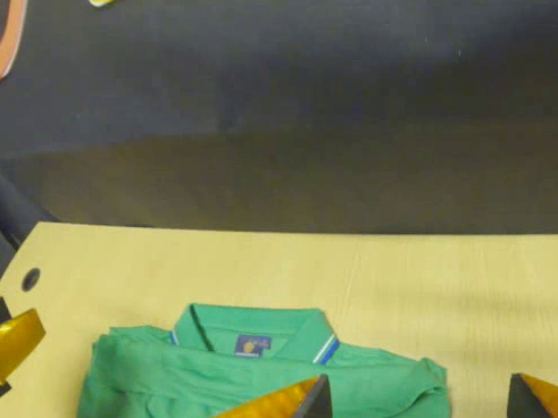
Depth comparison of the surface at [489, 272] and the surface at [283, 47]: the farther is the surface at [489, 272].
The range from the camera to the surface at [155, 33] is 28.6 cm.
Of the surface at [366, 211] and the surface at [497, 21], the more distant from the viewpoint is the surface at [366, 211].
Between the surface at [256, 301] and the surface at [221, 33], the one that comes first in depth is the surface at [221, 33].
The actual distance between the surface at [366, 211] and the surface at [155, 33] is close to 30.4 cm.
